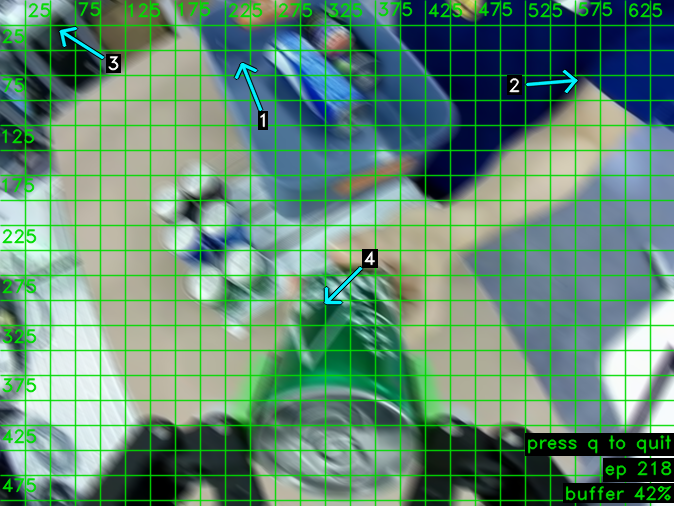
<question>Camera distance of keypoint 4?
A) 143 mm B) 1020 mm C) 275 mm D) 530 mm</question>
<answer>A)</answer>
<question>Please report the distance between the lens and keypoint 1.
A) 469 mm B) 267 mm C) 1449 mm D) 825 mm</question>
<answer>A)</answer>
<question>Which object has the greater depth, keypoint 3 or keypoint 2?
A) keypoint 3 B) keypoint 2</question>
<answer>A)</answer>
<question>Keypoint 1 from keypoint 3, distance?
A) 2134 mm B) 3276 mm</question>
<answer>A)</answer>
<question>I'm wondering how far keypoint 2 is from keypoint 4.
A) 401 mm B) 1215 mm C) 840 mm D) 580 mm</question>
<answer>A)</answer>
